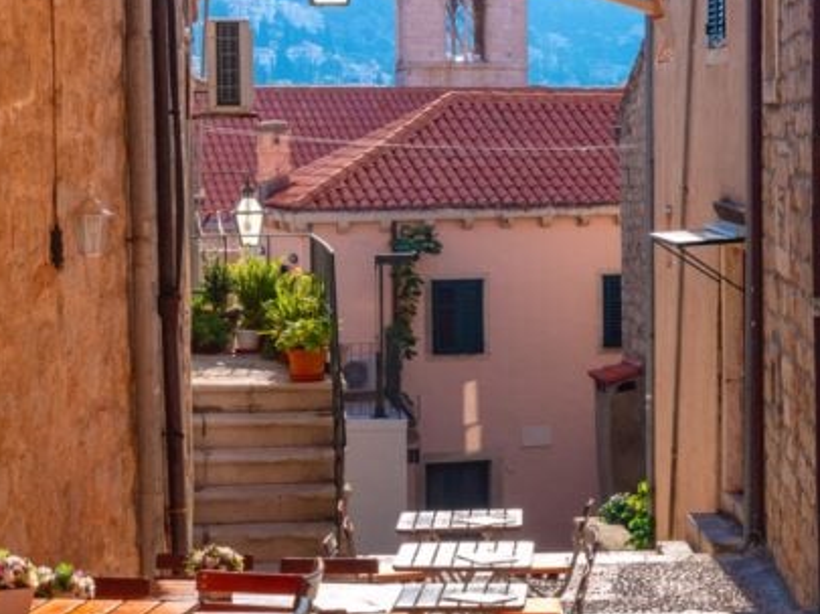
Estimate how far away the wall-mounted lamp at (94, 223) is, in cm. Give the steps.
Edge pixels: (92, 197), (92, 256)
True size ≈ 23.5 cm
Apparent size = 256 - 197 = 59 px
Focal length ≈ 2420 px
Depth = focal length × true size / apparent size = 2420 × 23.5 / 59 = 963.9 cm
